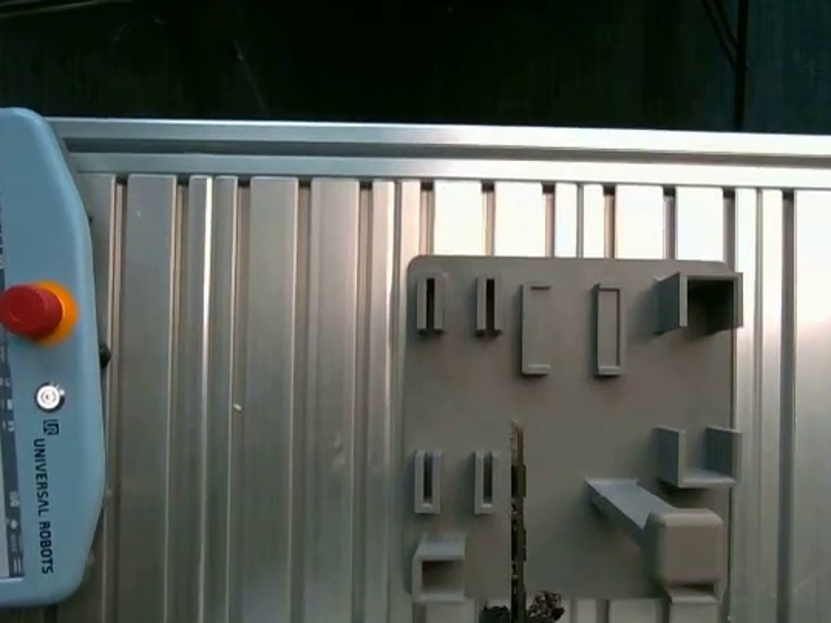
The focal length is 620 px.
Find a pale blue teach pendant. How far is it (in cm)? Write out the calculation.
Position in the image: (39, 309)
Endpoints: (44, 121), (44, 603)
Span in the image = 603 − 121 = 482 px
Actual span ≈ 28.5 cm
Distance from the camera = focal length × actual span ÷ span in the image = 620 × 28.5 ÷ 482 = 36.7 cm
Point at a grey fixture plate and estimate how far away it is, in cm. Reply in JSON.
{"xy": [566, 433], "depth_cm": 39.0}
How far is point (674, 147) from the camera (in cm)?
39.8
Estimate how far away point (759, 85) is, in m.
1.259
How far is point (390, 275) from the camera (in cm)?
39.4
